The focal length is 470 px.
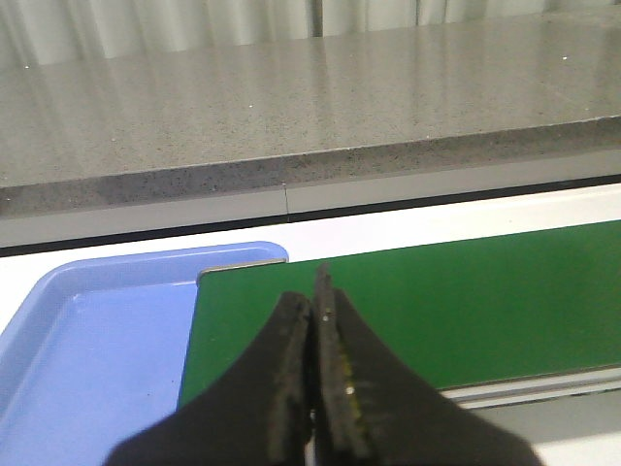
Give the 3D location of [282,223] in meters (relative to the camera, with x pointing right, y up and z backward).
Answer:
(-0.037, -0.016, -0.615)

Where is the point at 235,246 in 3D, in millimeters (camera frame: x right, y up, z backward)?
(-83, -38, -518)

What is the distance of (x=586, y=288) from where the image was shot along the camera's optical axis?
36.1 cm

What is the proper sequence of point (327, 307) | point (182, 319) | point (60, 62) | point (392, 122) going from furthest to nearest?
1. point (60, 62)
2. point (392, 122)
3. point (182, 319)
4. point (327, 307)

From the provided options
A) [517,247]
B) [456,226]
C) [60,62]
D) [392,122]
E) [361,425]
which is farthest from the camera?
[60,62]

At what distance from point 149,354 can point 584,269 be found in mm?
376

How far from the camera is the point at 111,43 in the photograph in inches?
43.55

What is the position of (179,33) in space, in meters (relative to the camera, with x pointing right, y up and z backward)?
(-0.314, 0.421, -1.135)

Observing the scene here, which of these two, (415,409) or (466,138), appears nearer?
(415,409)

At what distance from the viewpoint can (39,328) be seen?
0.463m

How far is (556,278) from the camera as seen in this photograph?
0.374 meters

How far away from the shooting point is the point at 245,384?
0.075 metres

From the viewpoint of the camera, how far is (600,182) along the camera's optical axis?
24.73 inches

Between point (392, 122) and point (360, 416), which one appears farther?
point (392, 122)

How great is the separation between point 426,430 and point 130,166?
0.563 meters

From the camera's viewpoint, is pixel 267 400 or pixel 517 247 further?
pixel 517 247

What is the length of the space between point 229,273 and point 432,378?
7.61 inches

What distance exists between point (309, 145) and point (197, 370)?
1.079 ft

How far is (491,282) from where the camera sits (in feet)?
1.240

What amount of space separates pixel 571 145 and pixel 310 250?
34.5 centimetres

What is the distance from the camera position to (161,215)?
0.600 m

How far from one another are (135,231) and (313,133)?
0.856 ft

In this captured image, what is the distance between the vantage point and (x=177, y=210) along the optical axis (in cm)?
59.7
